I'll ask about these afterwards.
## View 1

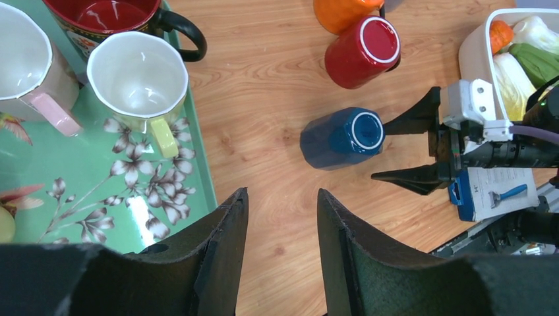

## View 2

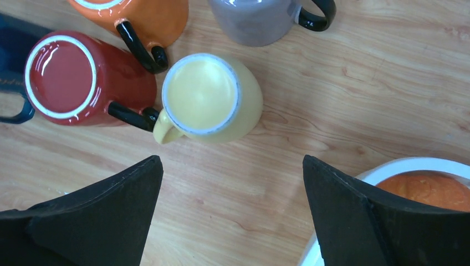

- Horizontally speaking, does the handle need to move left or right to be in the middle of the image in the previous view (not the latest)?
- Right
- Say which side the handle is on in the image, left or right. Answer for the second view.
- Right
